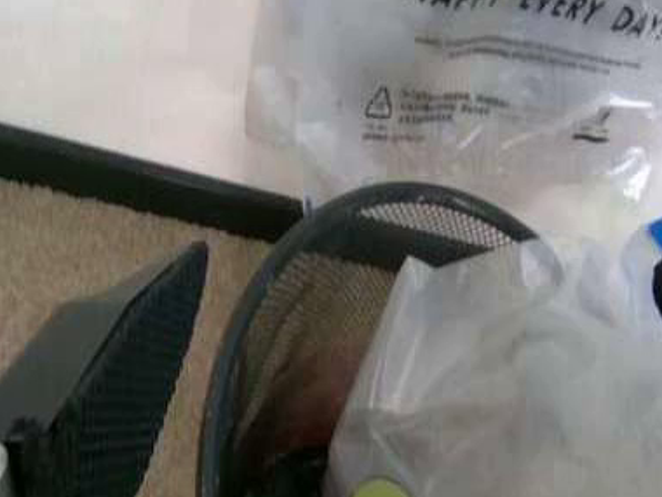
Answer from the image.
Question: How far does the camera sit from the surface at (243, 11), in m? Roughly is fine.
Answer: 0.42 meters.

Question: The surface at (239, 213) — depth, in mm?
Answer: 557 millimeters.

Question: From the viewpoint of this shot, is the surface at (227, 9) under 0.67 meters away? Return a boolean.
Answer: True

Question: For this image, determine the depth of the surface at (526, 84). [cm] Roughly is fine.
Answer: 38 centimeters.

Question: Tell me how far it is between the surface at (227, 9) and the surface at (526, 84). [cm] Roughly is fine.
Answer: 22 centimeters.

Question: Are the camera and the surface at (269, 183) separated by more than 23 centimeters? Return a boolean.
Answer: True

